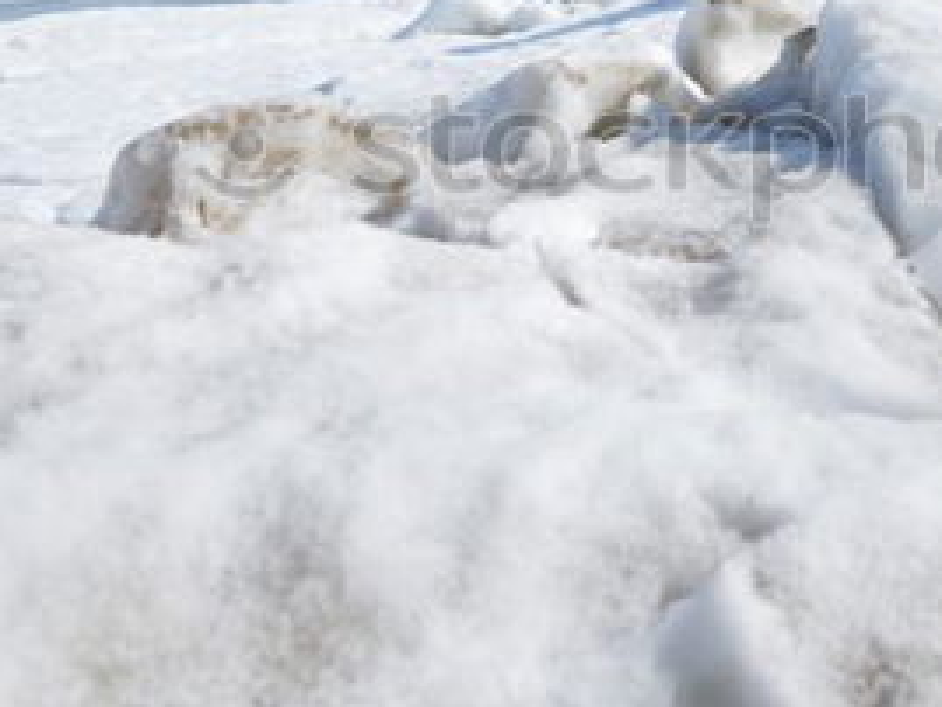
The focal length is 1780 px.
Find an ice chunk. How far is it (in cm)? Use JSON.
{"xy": [257, 169], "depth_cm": 396.2}
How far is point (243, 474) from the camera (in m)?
3.027
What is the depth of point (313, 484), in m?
3.019
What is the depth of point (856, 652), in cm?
283.6
